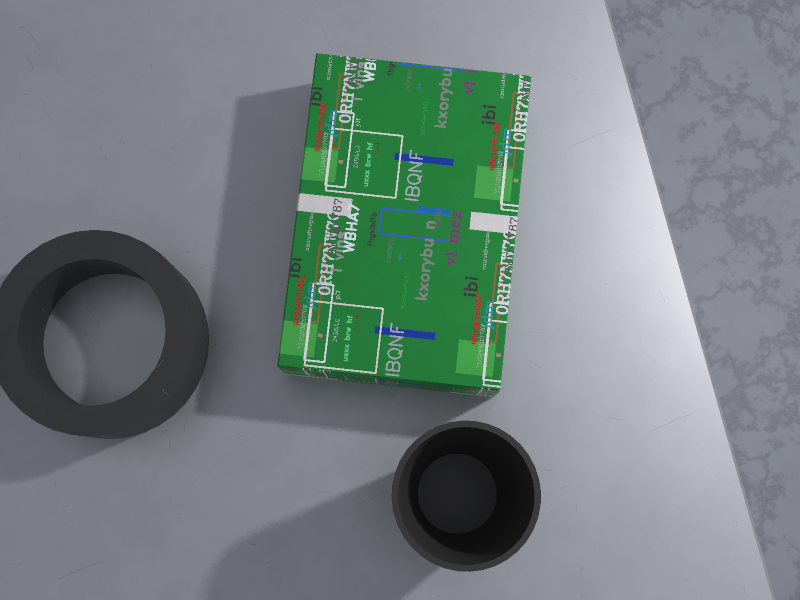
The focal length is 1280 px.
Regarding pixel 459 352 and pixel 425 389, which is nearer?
pixel 459 352

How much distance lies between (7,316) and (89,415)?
2.65 inches

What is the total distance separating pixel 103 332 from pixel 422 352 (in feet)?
0.60

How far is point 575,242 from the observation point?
71.4 cm

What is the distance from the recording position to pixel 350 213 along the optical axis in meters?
0.67

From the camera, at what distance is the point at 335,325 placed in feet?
2.16

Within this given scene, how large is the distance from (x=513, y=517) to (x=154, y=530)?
0.20m

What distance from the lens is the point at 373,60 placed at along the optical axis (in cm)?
67.7

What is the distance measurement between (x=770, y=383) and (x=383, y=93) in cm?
99.3

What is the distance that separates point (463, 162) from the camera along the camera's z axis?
2.196 feet

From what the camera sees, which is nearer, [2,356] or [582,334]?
[2,356]

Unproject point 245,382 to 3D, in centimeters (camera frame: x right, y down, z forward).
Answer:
(-8.5, 4.5, 70.3)

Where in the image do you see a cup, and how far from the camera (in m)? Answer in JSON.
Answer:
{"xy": [466, 496], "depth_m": 0.691}

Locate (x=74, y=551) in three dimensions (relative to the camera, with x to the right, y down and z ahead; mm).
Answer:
(-175, 135, 691)

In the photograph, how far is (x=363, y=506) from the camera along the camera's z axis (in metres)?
0.69

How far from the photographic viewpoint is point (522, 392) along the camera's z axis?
0.70m

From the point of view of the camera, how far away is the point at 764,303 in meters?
1.55
